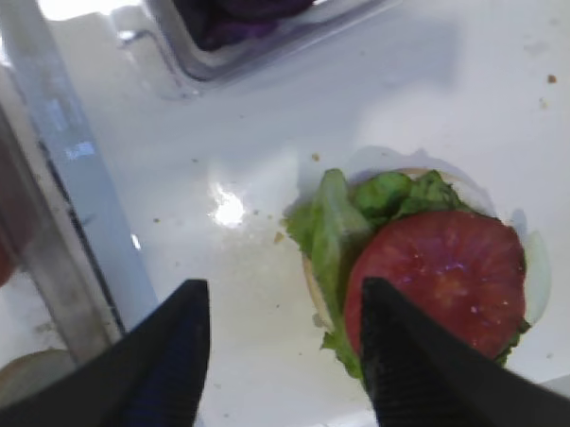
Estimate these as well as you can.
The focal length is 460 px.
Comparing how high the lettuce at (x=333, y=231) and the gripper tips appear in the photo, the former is higher.
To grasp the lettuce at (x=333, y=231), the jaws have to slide right.
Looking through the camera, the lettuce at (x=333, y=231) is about 17.0 centimetres away.
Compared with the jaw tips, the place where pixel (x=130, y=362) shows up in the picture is lower.
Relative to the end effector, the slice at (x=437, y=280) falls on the right.
